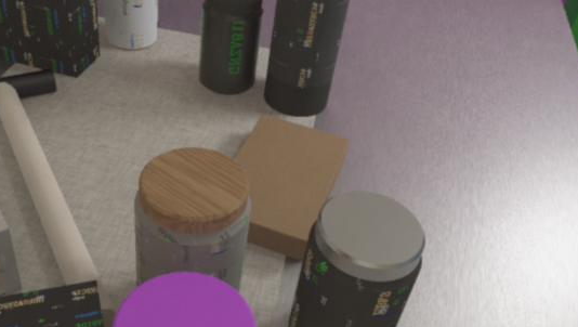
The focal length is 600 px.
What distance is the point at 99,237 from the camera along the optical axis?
501 millimetres

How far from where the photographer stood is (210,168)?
0.392 m

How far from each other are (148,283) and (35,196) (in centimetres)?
21.1

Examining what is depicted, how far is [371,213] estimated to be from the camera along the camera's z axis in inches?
15.51

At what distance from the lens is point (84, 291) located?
37.6cm

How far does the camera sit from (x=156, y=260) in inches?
14.95

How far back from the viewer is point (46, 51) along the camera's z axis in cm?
66.8

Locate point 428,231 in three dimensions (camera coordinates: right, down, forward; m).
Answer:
(0.129, 0.063, 0.569)

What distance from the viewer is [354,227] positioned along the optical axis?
0.381 meters

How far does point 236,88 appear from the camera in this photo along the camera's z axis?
688mm

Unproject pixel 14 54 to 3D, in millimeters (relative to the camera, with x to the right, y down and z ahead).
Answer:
(-325, -129, 682)

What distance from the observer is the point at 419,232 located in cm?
38.7

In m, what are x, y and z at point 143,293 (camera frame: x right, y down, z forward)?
(-0.084, 0.075, 0.338)
